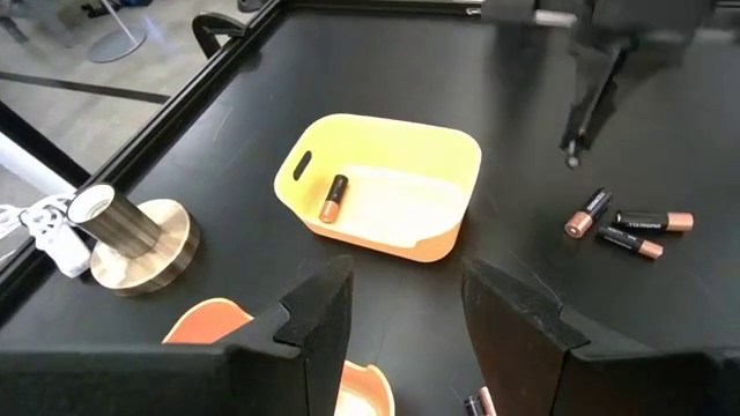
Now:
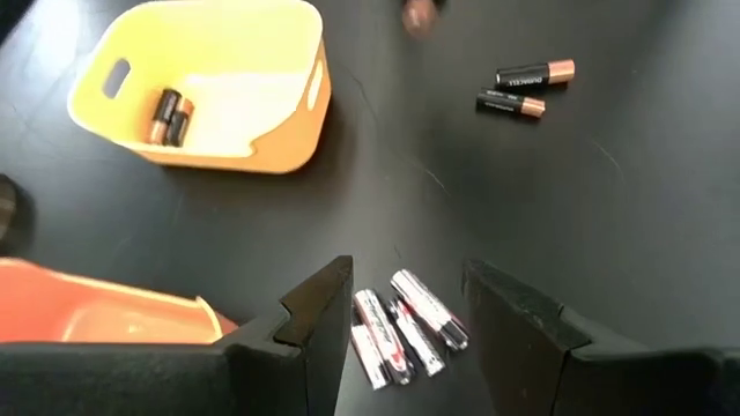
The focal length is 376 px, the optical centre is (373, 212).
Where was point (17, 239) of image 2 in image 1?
[196, 271]
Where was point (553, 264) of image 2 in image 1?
hidden
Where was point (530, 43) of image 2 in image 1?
[647, 189]
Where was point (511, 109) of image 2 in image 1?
[629, 247]
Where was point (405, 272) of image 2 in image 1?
hidden
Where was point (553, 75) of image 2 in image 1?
[671, 224]
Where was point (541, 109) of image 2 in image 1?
[659, 252]
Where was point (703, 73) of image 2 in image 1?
out of view
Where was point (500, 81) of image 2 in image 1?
[620, 220]
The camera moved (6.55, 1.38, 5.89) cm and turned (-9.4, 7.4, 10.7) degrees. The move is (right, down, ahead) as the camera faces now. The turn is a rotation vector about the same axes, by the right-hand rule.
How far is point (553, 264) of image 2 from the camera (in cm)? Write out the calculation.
Match in image 1: hidden, so can't triangulate
Depth by eye ≈ 21.8 cm
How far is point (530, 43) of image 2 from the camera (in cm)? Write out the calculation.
Match in image 1: (647, 189)
Lens distortion: small
Without the rotation = (647, 189) rotated by (9.4, -7.4, -10.7) degrees = (572, 86)
Shift in y = 86 - 43 = 43 px
Pixels from centre = 86 - 212 = -126 px
Depth = (focal length · move down - pixels from centre · move ahead) / shift = (376 · 1.38 - (-126) · 5.89) / 43 = (518.88 - (-742.14)) / 43 = 1261.02 / 43 = 29.3 cm
